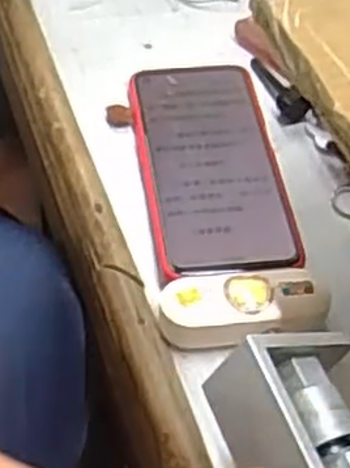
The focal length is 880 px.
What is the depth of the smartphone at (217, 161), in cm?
50.3
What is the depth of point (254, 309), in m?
0.428
